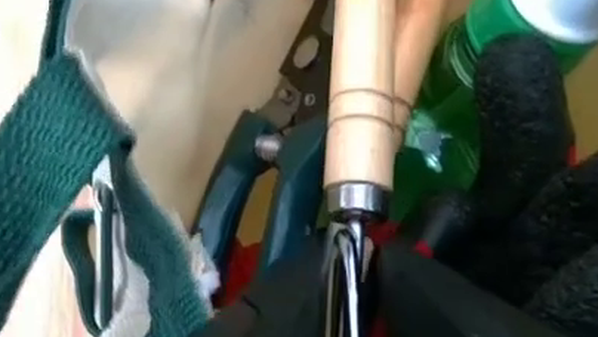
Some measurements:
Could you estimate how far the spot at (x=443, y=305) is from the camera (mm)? About 71 mm from the camera.
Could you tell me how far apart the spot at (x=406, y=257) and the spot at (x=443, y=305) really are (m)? roughly 0.021 m
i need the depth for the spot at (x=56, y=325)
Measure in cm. Around 22.3 cm.
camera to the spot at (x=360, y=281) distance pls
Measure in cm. That's 9.7 cm.
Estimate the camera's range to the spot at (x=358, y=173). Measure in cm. Estimated at 10.8 cm.
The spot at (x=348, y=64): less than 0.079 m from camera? no
